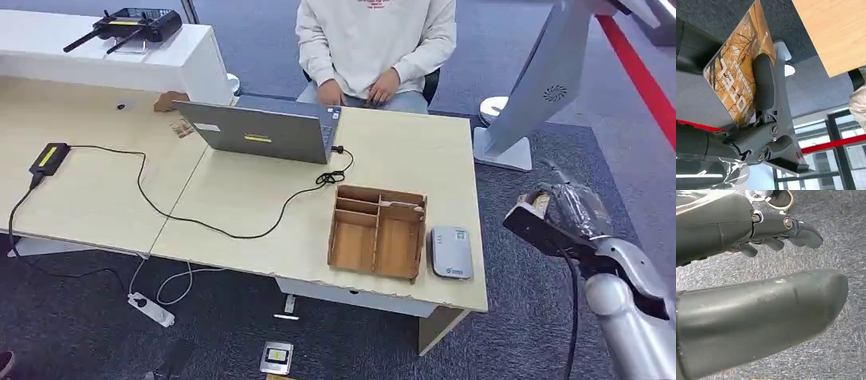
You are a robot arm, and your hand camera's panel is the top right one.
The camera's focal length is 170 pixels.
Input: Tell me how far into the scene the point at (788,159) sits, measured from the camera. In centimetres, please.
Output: 102.4
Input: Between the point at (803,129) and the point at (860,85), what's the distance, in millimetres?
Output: 2984
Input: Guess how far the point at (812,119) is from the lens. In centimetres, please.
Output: 338.9
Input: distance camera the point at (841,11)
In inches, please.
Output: 13.5
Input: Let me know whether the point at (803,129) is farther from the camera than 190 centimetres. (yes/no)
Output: yes
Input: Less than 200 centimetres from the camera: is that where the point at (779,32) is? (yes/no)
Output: yes
